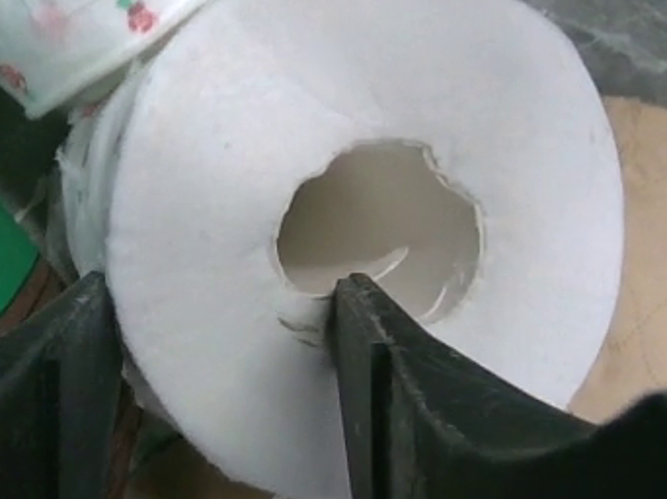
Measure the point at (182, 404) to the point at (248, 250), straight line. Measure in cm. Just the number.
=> 3.0
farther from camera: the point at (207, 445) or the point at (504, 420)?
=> point at (207, 445)
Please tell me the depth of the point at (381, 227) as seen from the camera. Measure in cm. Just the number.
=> 17.0
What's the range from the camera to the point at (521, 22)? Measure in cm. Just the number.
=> 15.8
